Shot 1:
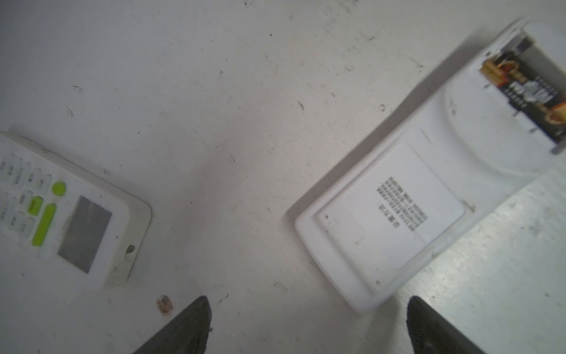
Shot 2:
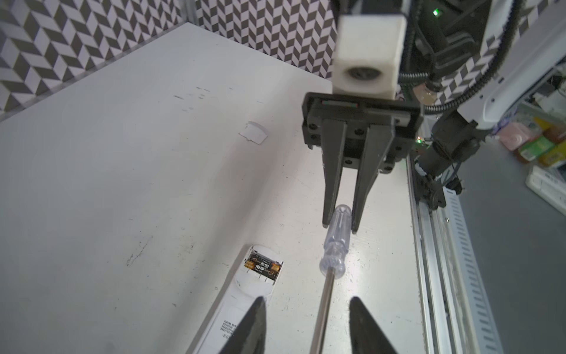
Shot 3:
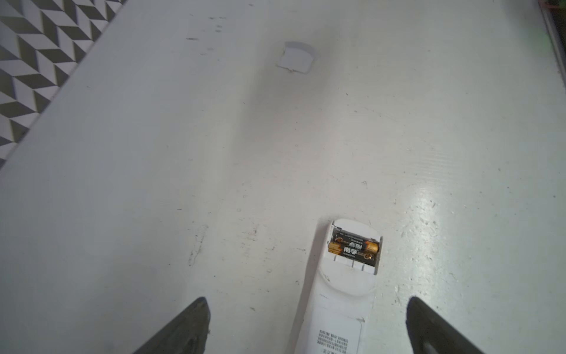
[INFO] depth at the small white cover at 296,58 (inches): 11.6
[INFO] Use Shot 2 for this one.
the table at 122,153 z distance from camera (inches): 12.9
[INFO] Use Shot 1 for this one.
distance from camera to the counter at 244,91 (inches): 4.9
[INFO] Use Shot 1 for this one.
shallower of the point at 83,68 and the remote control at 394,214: remote control at 394,214
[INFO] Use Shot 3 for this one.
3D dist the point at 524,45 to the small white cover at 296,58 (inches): 12.8
